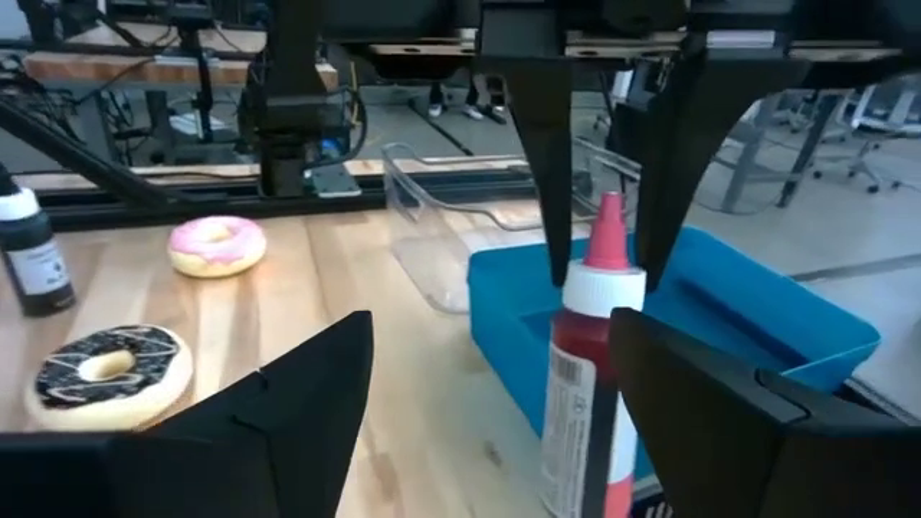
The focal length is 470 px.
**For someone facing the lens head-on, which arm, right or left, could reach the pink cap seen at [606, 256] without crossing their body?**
left

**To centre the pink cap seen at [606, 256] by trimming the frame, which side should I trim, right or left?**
left

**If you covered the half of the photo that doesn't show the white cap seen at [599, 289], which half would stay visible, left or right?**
right

